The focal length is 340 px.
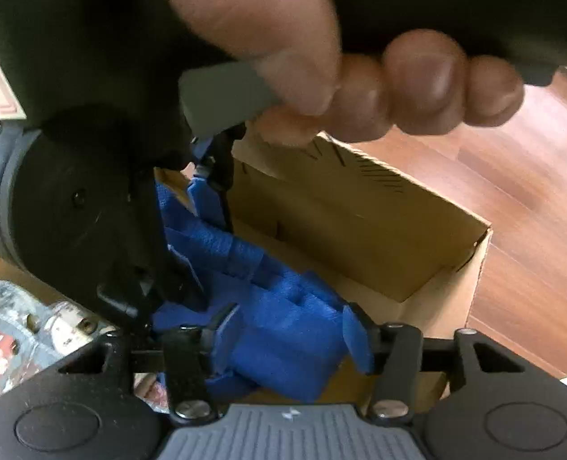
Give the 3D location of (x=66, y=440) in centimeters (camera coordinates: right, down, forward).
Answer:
(-4.1, 3.9, 4.3)

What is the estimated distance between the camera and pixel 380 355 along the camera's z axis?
9.5cm

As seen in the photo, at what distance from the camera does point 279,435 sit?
0.171 ft

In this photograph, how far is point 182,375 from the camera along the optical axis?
0.07 meters

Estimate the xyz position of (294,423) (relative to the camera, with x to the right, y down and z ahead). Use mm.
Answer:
(2, 37, 56)

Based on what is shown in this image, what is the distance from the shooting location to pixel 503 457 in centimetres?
3.8

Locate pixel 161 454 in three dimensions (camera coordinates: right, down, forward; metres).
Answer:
(-0.021, 0.038, 0.045)

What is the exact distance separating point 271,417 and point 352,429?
0.02m

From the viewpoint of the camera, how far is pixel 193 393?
2.63 inches

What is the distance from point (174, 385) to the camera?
0.231 ft

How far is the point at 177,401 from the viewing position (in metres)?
0.06

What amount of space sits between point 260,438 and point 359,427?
0.060ft

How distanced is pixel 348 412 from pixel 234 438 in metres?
0.02

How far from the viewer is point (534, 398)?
49 mm

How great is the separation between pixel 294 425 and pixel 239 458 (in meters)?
0.01

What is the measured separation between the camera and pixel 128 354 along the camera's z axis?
82mm

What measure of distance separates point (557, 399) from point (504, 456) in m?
0.02
